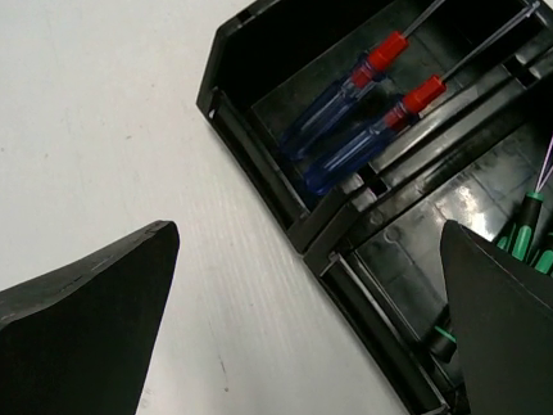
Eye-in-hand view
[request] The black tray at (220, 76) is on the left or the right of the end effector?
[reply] Pretty sure it's left.
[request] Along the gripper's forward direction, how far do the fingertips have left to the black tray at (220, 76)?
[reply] It's 6.0 inches.
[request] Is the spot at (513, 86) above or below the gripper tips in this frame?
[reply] The spot at (513, 86) appears above the gripper tips in the frame.
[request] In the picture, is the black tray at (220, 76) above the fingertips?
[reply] Yes.
